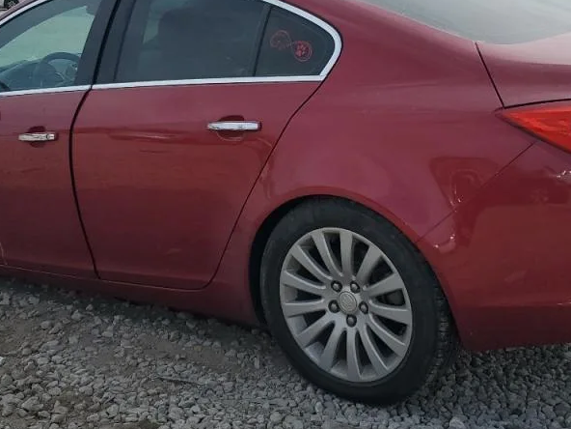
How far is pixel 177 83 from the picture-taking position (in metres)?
3.88

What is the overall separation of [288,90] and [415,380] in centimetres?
110

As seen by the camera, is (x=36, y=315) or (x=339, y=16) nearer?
(x=339, y=16)

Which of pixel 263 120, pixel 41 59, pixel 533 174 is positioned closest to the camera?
pixel 533 174

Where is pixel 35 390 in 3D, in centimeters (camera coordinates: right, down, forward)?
(-97, 68, 389)

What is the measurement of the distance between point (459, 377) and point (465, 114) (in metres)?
1.15

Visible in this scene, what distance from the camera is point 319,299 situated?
357 centimetres

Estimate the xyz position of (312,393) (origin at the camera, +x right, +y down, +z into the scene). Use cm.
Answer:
(10, 67, 374)

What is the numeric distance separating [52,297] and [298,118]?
6.31 feet

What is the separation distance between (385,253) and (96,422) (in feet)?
3.98

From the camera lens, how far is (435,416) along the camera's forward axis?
351 centimetres

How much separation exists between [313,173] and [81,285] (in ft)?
4.89

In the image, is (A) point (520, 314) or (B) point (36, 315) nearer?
(A) point (520, 314)

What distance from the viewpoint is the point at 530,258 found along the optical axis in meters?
3.10

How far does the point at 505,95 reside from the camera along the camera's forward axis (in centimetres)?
312

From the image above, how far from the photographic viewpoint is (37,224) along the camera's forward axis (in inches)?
174

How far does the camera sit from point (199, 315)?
449cm

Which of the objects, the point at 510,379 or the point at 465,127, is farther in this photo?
the point at 510,379

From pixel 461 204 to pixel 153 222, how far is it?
1.36 meters

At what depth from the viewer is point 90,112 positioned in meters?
4.12

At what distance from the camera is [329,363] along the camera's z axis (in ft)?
11.9

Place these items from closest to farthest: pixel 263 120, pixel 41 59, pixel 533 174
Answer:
pixel 533 174
pixel 263 120
pixel 41 59

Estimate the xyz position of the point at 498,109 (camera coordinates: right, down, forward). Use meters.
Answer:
(0.67, -0.33, 3.11)
